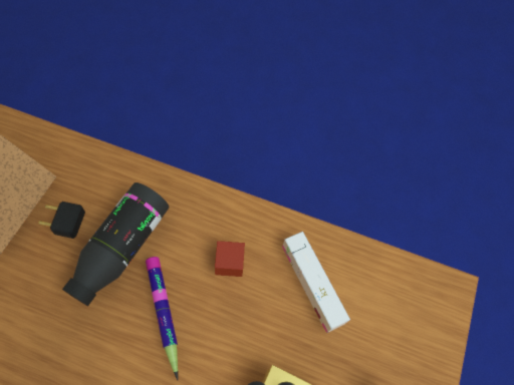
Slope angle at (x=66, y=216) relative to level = 0°
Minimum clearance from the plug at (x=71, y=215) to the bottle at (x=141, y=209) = 0.025 m
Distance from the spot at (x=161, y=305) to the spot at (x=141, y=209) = 0.098 m
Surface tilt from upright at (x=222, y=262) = 89°
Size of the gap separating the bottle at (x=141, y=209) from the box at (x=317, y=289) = 0.127 m
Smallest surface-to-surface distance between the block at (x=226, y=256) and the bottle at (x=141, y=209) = 0.065 m
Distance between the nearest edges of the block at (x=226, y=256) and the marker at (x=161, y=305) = 0.052 m
